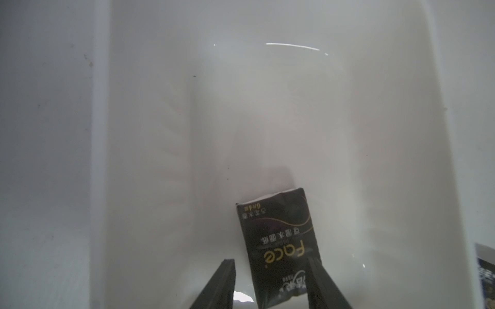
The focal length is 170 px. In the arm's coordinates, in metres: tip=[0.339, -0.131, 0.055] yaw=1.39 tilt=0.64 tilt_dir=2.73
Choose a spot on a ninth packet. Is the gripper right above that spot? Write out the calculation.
Ninth packet: pixel (281, 241)
Where the gripper would land: (249, 242)
Error right in the picture ≈ 0.023 m
Error up in the picture ≈ 0.000 m
Picture right, in the arm's axes = (cos(yaw), sin(yaw)) = (cos(1.39), sin(1.39)) = (0.180, 0.984)
Picture up, in the arm's axes = (-sin(yaw), cos(yaw)) = (-0.984, 0.180)
Move = error right × picture right + error up × picture up = 0.023 × (0.180, 0.984) + 0.000 × (-0.984, 0.180) = (0.004, 0.023) m
New position = tip + move = (0.339, -0.131) + (0.004, 0.023) = (0.343, -0.108) m
Length of the move = √(0.004² + 0.023²) = 0.023 m
Lined up (within 0.02 m)? 0.023 ≥ 0.02, so no
